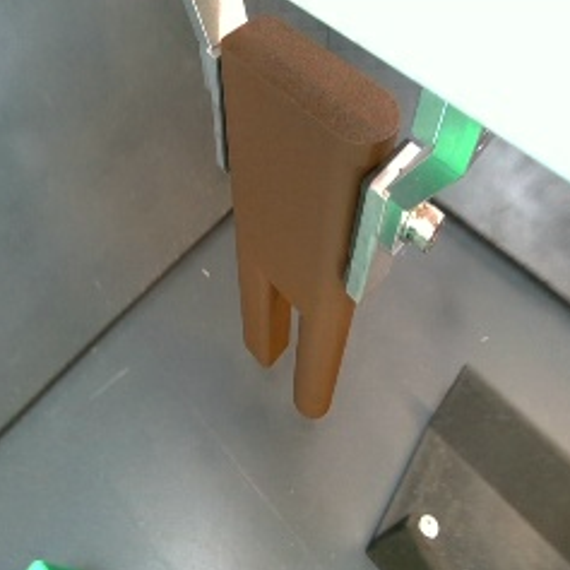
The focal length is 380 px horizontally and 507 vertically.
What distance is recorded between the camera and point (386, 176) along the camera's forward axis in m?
0.105

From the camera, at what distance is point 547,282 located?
1.044 ft

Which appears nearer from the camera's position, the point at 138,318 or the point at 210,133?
the point at 138,318

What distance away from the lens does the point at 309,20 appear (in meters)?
0.374

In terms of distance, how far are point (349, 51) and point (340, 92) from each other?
30.2 cm

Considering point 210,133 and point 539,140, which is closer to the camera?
point 539,140

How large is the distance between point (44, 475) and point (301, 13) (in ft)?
1.190

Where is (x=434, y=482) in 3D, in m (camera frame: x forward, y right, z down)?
(0.246, 0.096, 0.096)

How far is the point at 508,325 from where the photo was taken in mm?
309

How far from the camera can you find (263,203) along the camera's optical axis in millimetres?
151

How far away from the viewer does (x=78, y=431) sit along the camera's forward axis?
0.816 feet

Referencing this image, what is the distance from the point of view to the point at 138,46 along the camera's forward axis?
277 mm

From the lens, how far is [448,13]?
6.8 centimetres

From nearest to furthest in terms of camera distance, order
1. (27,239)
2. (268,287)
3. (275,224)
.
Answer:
1. (275,224)
2. (268,287)
3. (27,239)

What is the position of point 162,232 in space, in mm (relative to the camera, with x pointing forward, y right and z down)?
(296, -98, -32)

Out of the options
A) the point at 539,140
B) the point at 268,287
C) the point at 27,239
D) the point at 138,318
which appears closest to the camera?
the point at 539,140

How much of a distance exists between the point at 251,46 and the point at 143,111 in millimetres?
187

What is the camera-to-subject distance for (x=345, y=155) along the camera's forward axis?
108 mm

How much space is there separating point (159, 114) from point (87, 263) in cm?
10.2

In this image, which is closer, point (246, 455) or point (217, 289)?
point (246, 455)

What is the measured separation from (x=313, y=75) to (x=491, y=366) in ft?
0.816

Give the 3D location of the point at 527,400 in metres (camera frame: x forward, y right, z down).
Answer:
(0.282, 0.179, 0.064)

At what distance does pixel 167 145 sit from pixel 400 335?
21.6 cm
